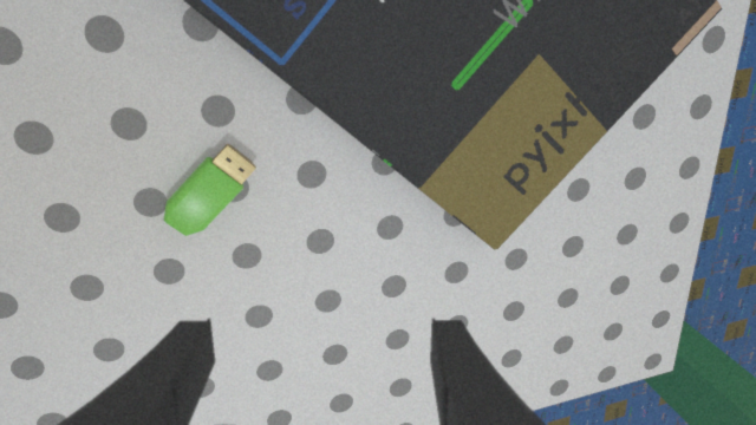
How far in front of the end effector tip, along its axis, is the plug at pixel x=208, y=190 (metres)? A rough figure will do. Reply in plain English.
The forward offset of the plug at pixel x=208, y=190 from the gripper's fingertips along the gripper's pointing direction is 0.11 m.
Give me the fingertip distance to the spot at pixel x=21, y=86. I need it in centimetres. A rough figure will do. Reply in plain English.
The distance separating the spot at pixel x=21, y=86 from the fingertips is 15 cm.
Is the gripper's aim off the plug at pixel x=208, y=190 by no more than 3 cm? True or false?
false
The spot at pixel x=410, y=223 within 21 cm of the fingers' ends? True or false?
true
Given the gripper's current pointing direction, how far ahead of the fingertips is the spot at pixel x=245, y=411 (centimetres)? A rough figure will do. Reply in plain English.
The spot at pixel x=245, y=411 lies ahead of the gripper tips, along the gripper axis, by 13 cm.
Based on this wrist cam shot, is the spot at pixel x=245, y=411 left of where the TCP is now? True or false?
true
